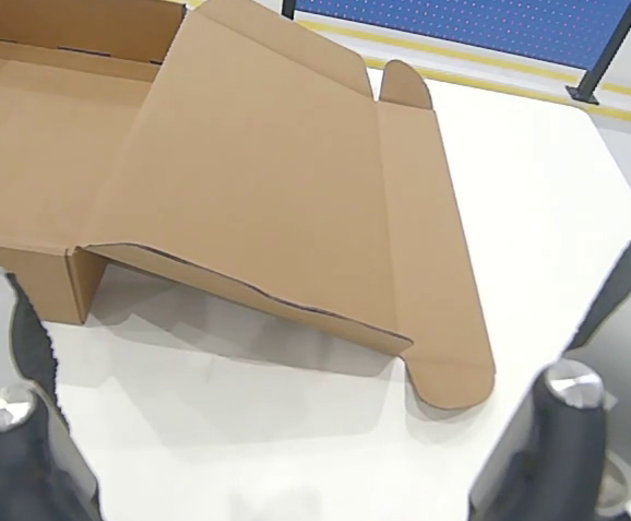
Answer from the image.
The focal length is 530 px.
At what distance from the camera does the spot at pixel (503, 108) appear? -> Around 58.2 centimeters.
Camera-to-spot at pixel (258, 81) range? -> Around 45.0 centimeters.
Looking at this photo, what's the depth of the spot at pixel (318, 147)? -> Around 42.8 centimeters.
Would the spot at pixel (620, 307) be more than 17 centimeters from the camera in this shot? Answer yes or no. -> No.
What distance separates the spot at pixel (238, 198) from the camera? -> Around 34.2 centimeters.
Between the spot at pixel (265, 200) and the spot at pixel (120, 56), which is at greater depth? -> The spot at pixel (120, 56).
